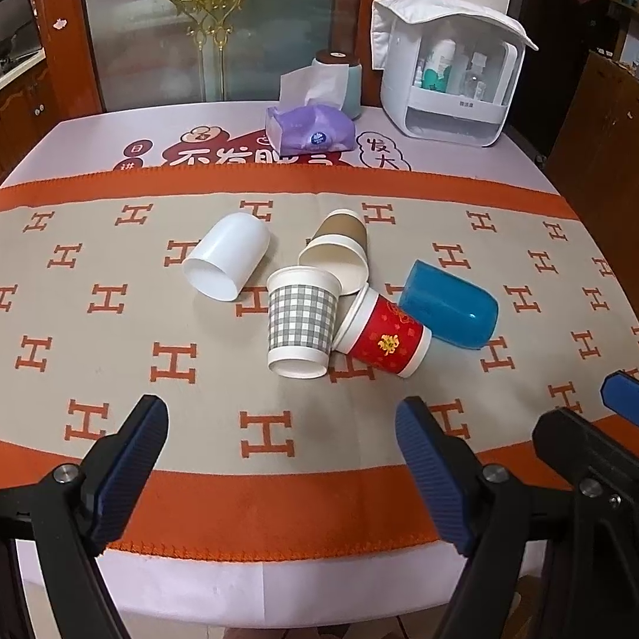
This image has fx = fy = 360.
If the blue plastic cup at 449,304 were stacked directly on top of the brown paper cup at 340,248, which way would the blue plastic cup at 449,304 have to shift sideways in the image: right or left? left
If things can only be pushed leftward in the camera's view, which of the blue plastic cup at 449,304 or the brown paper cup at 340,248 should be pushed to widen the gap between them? the brown paper cup
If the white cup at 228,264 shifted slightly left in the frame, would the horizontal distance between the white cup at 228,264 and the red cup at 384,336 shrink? no
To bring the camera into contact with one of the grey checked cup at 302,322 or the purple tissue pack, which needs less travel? the grey checked cup
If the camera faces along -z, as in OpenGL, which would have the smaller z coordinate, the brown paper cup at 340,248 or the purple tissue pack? the purple tissue pack
